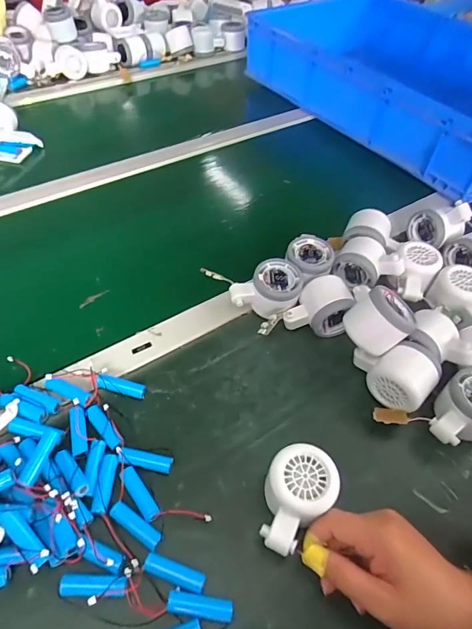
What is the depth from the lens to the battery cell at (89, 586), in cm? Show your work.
Edges: (59, 586), (128, 586)
Physical span across the line of sight: about 5.3 cm
Span in pixels = 128 - 59 = 69 px
Focal length: about 400 px
Distance = focal length * physical span / span in pixels = 400 * 5.3 / 69 = 30.7 cm
